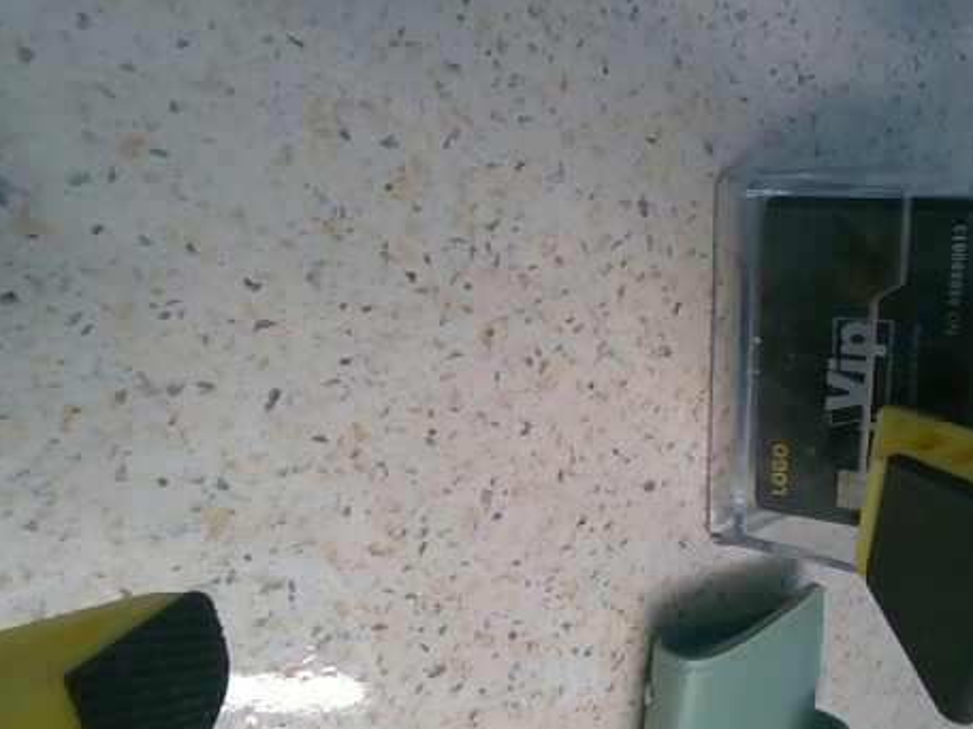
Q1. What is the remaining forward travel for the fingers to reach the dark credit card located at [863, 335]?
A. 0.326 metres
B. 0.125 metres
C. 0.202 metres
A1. B. 0.125 metres

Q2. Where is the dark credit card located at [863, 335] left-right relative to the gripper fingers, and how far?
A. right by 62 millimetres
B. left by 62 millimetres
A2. A. right by 62 millimetres

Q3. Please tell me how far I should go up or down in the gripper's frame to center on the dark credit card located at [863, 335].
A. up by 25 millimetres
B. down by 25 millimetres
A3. B. down by 25 millimetres

